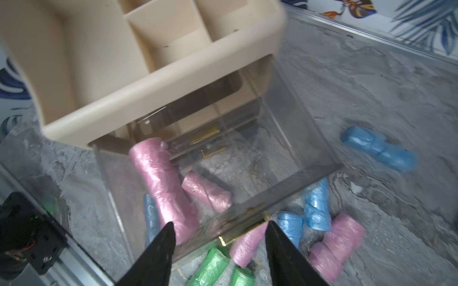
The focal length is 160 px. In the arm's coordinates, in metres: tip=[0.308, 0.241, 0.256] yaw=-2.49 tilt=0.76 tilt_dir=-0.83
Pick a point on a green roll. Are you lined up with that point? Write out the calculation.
Green roll: at (217, 260)
Where the gripper would land if lowered vertically: (227, 218)
Gap right in the picture ≈ -0.029 m
Gap up in the picture ≈ -0.087 m
Picture right, in the arm's axes = (cos(yaw), sin(yaw)) = (cos(-2.49), sin(-2.49)) = (-0.795, -0.606)
Picture up, in the arm's axes = (-sin(yaw), cos(yaw)) = (0.606, -0.795)
Move = gap right × picture right + gap up × picture up = -0.029 × (-0.795, -0.606) + (-0.087) × (0.606, -0.795) = (-0.030, 0.087) m
Goal = tip + move = (0.308, 0.241) + (-0.030, 0.087) = (0.278, 0.328) m
Distance to move = √((-0.030)² + 0.087²) = 0.092 m
Lined up (within 0.02 m)? 0.092 ≥ 0.02, so no
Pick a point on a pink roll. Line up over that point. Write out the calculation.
Pink roll: at (217, 198)
Where the gripper would land if lowered vertically: (227, 218)
Gap right in the picture ≈ -0.031 m
Gap up in the picture ≈ 0.009 m
Picture right, in the arm's axes = (cos(yaw), sin(yaw)) = (cos(-2.49), sin(-2.49)) = (-0.795, -0.606)
Picture up, in the arm's axes = (-sin(yaw), cos(yaw)) = (0.606, -0.795)
Move = gap right × picture right + gap up × picture up = -0.031 × (-0.795, -0.606) + 0.009 × (0.606, -0.795) = (0.030, 0.012) m
Goal = tip + move = (0.308, 0.241) + (0.030, 0.012) = (0.338, 0.253) m
Distance to move = √(0.030² + 0.012²) = 0.032 m
Lined up before moving (within 0.02 m)? 0.032 ≥ 0.02, so no
